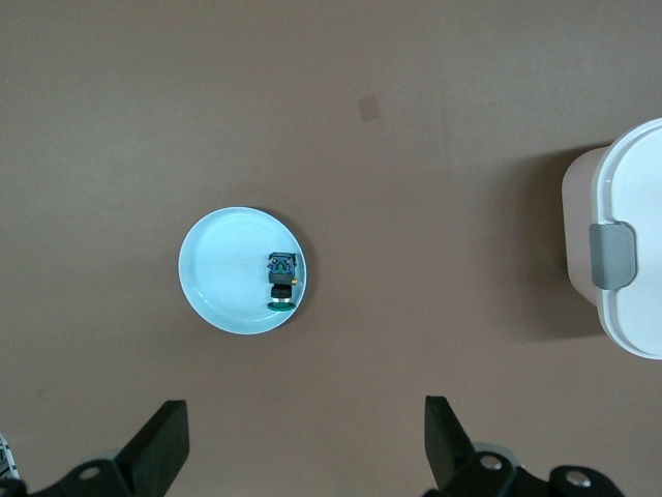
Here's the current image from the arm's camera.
* **move to the light blue plate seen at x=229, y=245 in tool frame:** Left 14.1 cm, then up 3.6 cm, then forward 41.6 cm.
